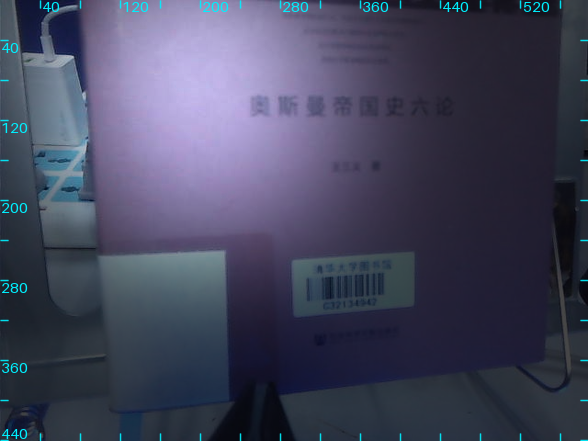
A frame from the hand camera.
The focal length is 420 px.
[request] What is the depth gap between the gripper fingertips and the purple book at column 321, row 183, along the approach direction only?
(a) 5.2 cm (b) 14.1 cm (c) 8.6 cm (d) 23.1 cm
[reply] a
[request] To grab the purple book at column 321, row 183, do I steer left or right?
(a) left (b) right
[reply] b
